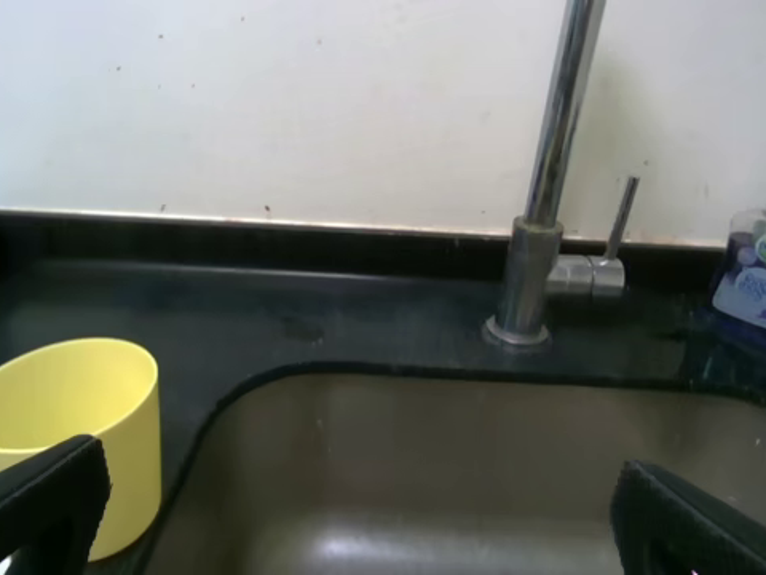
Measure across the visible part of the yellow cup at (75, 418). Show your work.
Actual size ≈ 8.8 cm
Endpoints: (9, 362), (160, 491)
Size in pixels = √((160 − 9)² + (491 − 362)²) = 199 px
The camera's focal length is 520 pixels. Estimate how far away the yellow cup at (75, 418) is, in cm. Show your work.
Depth = focal length × actual size / size in pixels = 520 × 8.8 / 199 = 23.0 cm
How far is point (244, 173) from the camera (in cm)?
46.8
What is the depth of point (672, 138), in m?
0.441
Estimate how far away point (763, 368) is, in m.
0.376
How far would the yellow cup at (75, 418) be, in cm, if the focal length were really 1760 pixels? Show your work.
Depth = focal length × actual size / size in pixels = 1760 × 8.8 / 199 = 77.8 cm
